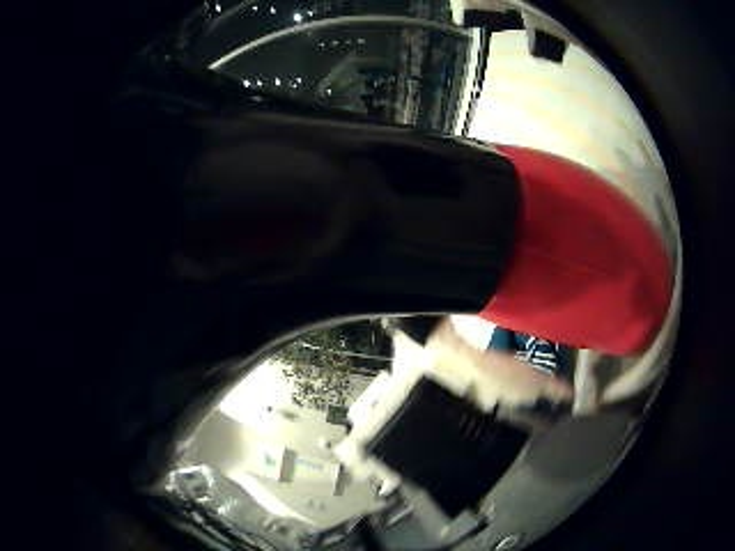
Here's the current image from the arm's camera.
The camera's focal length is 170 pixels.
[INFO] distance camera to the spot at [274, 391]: 2.66 m
